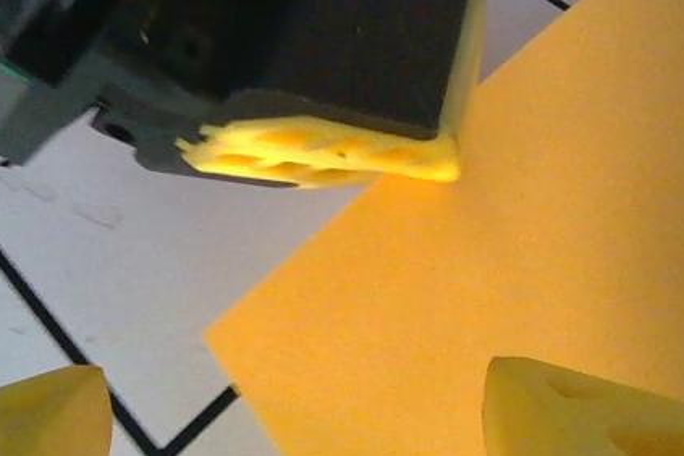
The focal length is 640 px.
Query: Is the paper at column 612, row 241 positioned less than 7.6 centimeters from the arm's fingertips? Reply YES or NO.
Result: NO
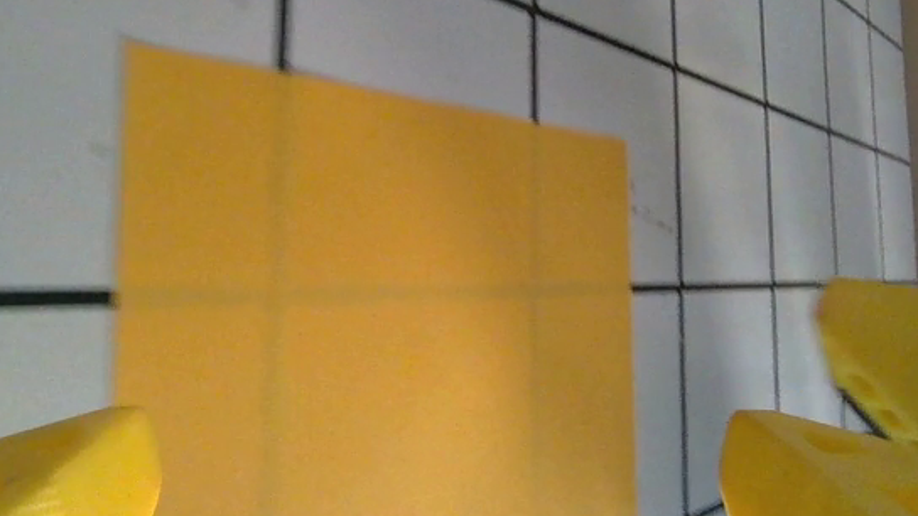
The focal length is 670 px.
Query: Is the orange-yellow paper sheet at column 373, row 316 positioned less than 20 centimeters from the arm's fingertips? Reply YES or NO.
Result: YES
